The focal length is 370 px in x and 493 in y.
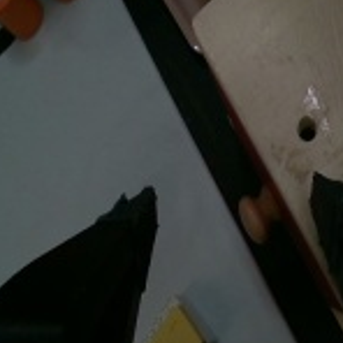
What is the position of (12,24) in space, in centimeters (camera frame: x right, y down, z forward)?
(-14.5, -10.2, 34.9)

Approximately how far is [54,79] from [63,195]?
86 mm

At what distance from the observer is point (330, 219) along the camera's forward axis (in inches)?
4.80

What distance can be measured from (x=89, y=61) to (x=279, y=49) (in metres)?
0.219

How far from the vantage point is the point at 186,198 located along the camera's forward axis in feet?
0.922

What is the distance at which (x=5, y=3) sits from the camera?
1.089 feet

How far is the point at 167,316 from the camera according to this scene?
0.237 metres

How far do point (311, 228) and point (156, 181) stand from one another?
0.163 meters

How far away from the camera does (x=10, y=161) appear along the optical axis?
34.7cm

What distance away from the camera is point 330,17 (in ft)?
0.515

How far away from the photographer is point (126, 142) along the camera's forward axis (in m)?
0.309

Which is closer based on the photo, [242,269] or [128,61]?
[242,269]

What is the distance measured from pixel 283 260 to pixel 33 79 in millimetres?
260

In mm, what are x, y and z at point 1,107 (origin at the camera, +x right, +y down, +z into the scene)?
(-160, -46, 365)

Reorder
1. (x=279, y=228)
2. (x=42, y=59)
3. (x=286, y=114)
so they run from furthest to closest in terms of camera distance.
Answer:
(x=42, y=59) → (x=279, y=228) → (x=286, y=114)

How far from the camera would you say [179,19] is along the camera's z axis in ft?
1.001

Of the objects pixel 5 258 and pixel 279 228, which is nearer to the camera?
pixel 279 228

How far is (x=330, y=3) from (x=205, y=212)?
0.488 ft

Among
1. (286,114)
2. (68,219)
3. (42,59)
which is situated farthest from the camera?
(42,59)

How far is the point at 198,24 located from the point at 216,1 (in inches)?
0.51

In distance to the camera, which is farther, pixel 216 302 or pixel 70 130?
pixel 70 130

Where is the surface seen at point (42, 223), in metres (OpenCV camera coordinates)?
(-0.106, 0.032, 0.321)

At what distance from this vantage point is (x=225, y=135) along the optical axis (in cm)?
28.2
